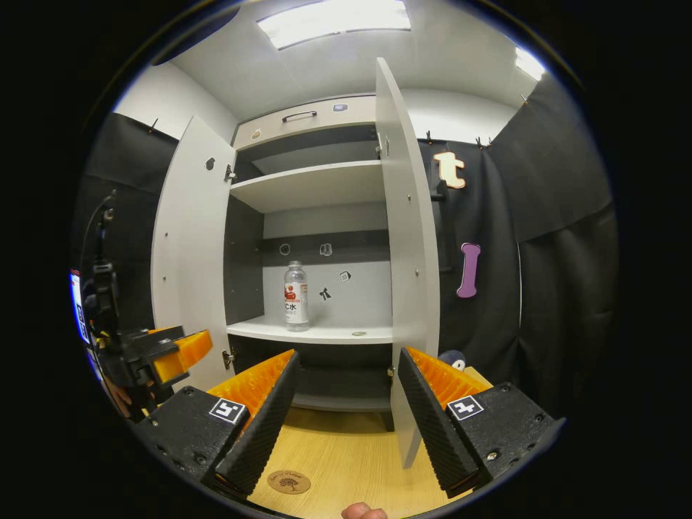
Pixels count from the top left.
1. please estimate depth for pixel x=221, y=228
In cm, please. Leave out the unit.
54.6
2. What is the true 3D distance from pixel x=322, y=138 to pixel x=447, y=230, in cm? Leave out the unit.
75.1
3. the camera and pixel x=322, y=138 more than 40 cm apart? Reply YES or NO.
YES
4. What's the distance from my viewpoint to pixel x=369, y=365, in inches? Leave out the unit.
26.7
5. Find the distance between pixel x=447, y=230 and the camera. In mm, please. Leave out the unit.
985
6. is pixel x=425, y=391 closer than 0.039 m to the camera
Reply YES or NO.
NO
